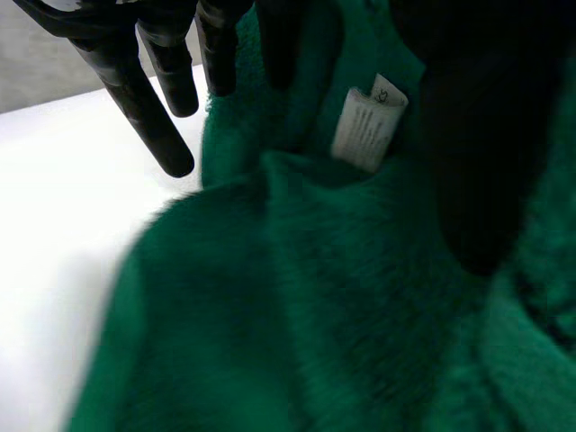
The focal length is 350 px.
the spot at (64,40) distance from lens: 533 millimetres
sensor-to-spot at (130,222) distance: 240 millimetres
nearest to cam (the spot at (42,268)|the spot at (7,134)): the spot at (42,268)
the spot at (105,173) distance to camera: 302 millimetres
